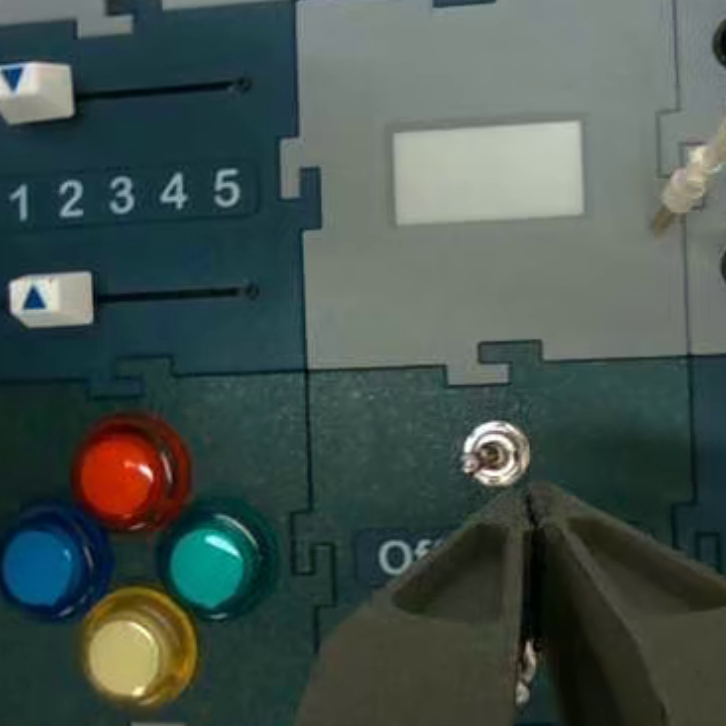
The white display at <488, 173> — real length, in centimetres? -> around 5.1 centimetres
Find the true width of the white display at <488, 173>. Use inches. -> around 1.0 inches
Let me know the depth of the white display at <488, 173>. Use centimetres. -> around 22.7 centimetres
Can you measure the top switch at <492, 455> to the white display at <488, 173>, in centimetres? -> around 7.6 centimetres
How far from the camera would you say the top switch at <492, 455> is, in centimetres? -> around 22.6 centimetres
